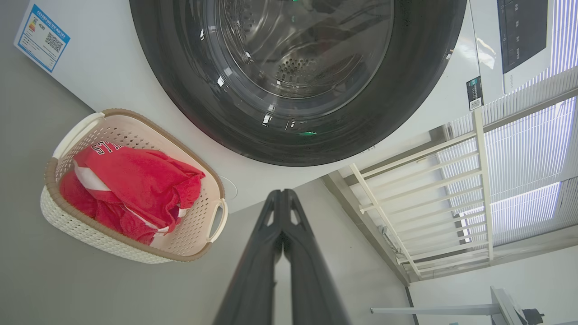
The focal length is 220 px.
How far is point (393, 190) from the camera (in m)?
1.817
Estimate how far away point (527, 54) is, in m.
0.357
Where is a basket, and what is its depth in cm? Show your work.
Pixel: (119, 127)
Opposite edges: (104, 250), (170, 135)
Apparent size = √((170 - 104)² + (250 - 135)²) = 133 px
Actual size ≈ 23.8 cm
Depth = focal length · actual size / apparent size = 220 · 23.8 / 133 = 39.4 cm
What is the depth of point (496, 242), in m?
2.168
